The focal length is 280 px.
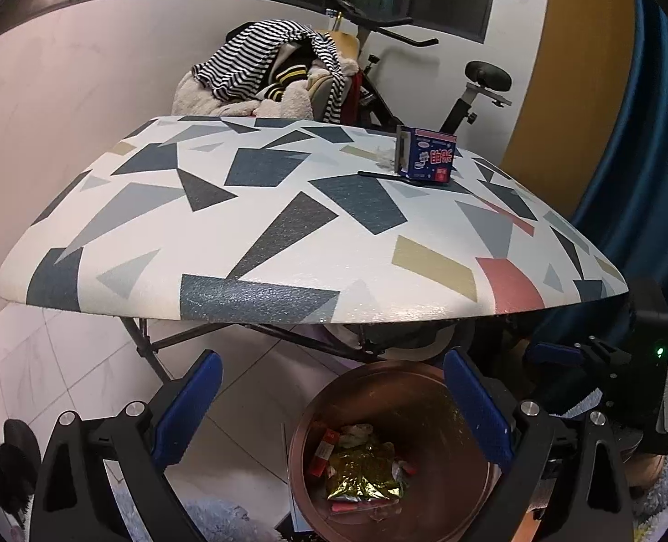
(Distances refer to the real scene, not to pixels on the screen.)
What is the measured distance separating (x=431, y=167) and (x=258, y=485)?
679 millimetres

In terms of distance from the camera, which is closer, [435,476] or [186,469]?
[435,476]

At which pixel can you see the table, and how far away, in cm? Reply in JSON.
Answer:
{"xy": [260, 222], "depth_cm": 25.7}

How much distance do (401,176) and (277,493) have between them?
2.105ft

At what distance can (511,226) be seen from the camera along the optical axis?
0.359 metres

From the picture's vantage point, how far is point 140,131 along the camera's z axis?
435mm

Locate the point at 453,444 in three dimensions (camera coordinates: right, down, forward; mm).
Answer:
(182, 261, 336)

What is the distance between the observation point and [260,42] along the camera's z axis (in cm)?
70.1

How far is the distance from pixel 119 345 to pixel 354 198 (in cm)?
73.7

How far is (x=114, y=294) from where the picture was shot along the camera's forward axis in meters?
0.167

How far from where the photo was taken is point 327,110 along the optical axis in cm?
77.9

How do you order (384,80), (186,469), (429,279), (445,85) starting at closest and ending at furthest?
(429,279) < (186,469) < (445,85) < (384,80)

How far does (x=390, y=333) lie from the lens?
19.19 inches

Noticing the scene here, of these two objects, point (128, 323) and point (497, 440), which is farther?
point (128, 323)

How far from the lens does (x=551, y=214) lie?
1.563ft

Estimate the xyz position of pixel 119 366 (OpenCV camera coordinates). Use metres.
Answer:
(-0.564, 0.254, 0.548)

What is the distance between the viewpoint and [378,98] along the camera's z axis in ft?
3.659

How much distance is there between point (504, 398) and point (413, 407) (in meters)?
0.363
